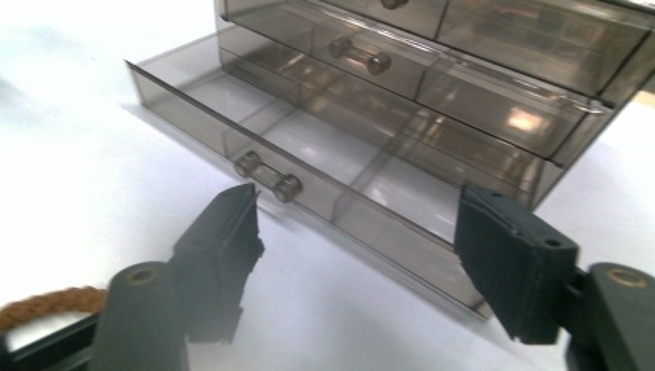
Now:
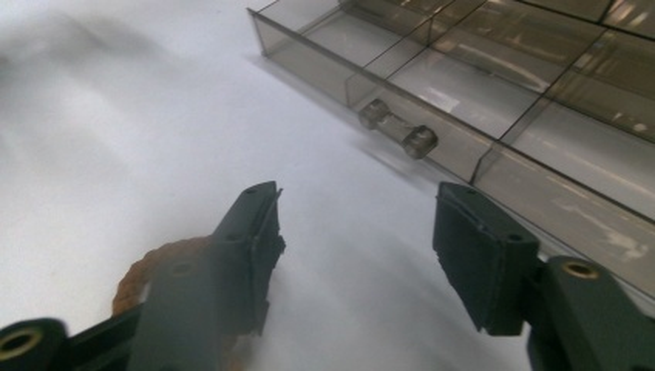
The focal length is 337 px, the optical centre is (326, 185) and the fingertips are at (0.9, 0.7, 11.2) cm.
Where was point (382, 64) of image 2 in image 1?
[256, 120]
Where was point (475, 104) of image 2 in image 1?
[335, 157]
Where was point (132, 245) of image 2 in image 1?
out of view
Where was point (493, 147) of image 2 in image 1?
[346, 193]
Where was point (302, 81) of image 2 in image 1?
[181, 132]
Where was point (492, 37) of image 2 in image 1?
[350, 104]
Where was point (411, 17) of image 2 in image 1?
[283, 82]
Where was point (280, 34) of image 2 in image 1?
[159, 88]
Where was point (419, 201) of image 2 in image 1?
[291, 241]
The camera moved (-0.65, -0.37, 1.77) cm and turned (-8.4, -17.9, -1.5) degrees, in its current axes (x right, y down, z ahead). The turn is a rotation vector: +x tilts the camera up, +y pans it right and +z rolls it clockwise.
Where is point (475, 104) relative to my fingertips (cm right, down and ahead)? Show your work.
Match in image 1: (335, 157)
Lens distortion: small
With the camera's turn undone = (335, 157) rotated by (8.4, 17.9, 1.5) degrees = (448, 104)
Disparity in x = 448 - 475 = -27 px
Pixels from centre = 448 - 326 = 122 px
Depth = (focal length × move right - pixels from centre × move ahead) / disparity = (337 × (-0.65) - 122 × 1.77) / (-27) = (-219.05 - 215.94) / (-27) = -434.99 / (-27) = 16.1 cm
Right of the camera = (x - centre x) × depth / focal length = (475 - 326) × 16.1 / 337 = 7.1 cm
Down from the camera = (y - centre y) × depth / focal length = (104 - 185) × 16.1 / 337 = -3.9 cm
Offset = (right, down, depth) - fingertips = (7.1, -3.9, 16.1) - (0.9, 0.7, 11.2) = (6.2, -4.6, 4.9) cm
Between the fingers? no
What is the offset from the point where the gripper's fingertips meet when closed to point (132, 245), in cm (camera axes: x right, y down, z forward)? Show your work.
Match in image 1: out of view, so can't triangulate
Depth ≈ 14.1 cm
Right of the camera = (x - centre x) × depth / focal length = (132 - 326) × 14.1 / 337 = -8.1 cm
Down from the camera = (y - centre y) × depth / focal length = (245 - 185) × 14.1 / 337 = 2.5 cm
Offset = (right, down, depth) - fingertips = (-8.1, 2.5, 14.1) - (0.9, 0.7, 11.2) = (-9.0, 1.8, 2.9) cm
Between the fingers? no
